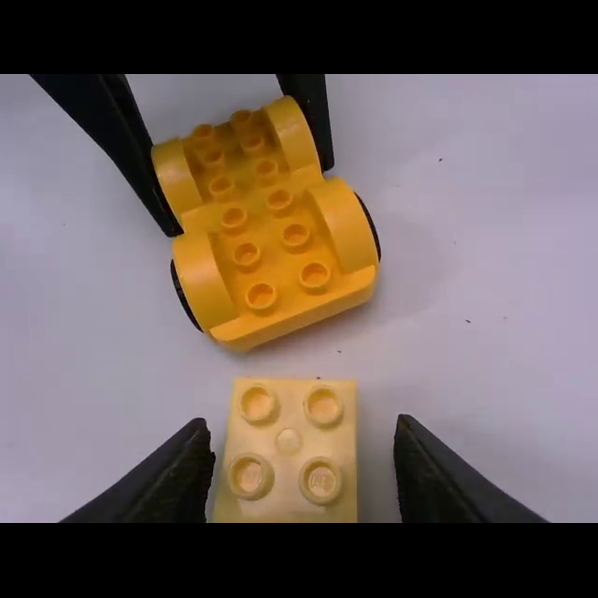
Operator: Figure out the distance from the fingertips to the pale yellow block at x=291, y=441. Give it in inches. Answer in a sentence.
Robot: The pale yellow block at x=291, y=441 lies roughly 0.3 inches from the fingertips.
